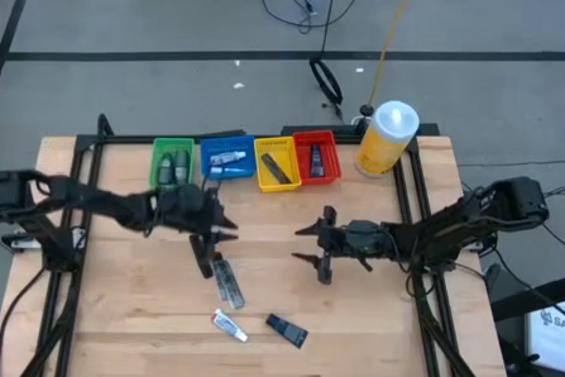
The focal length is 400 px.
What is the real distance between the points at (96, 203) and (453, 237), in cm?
73.1
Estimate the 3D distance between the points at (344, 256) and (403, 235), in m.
0.135
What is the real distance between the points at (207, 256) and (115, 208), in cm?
22.5
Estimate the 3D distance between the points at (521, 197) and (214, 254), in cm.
58.7
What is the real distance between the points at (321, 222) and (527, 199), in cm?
40.2
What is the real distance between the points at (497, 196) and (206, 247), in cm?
57.6
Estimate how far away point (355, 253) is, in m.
0.892
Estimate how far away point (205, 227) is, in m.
0.893
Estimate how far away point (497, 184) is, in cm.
71.0
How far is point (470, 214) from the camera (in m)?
0.708
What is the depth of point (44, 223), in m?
0.819
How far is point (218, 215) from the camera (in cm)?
87.4
